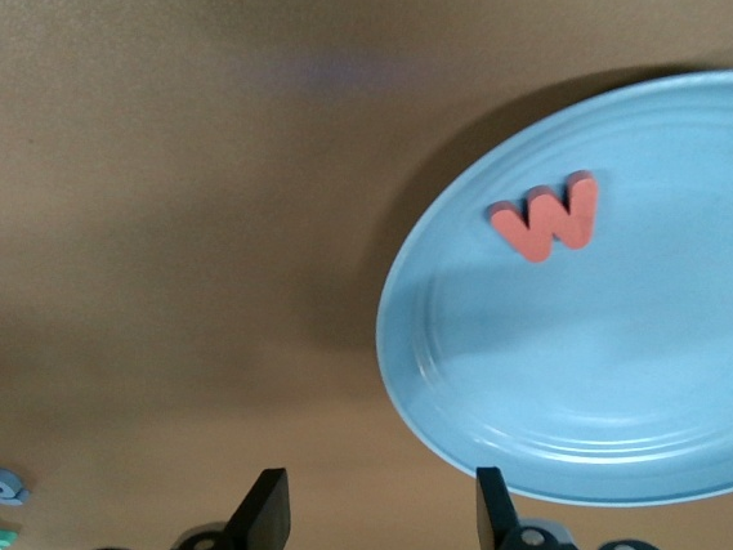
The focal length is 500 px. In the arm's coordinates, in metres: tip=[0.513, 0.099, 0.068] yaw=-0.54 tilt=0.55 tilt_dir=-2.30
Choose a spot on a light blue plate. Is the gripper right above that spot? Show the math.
Light blue plate: pixel (646, 369)
Going straight down, the gripper lands at: (399, 382)
Error right in the image ~ 0.104 m
Error up in the image ~ -0.006 m (measured in the arm's xy plane; from this camera angle, the point appears above the landing spot)
Image right, in the arm's axes = (cos(yaw), sin(yaw)) = (cos(-0.54), sin(-0.54)) = (0.858, -0.514)
Image up, in the arm's axes = (-sin(yaw), cos(yaw)) = (0.514, 0.858)
Move = error right * image right + error up * image up = 0.104 * (0.858, -0.514) + (-0.006) * (0.514, 0.858) = (0.086, -0.059) m
Goal = tip + move = (0.513, 0.099) + (0.086, -0.059) = (0.599, 0.040) m
Length of the move = sqrt(0.086**2 + (-0.059)**2) = 0.104 m
Lined up (within 0.02 m)? 0.104 >= 0.02, so no
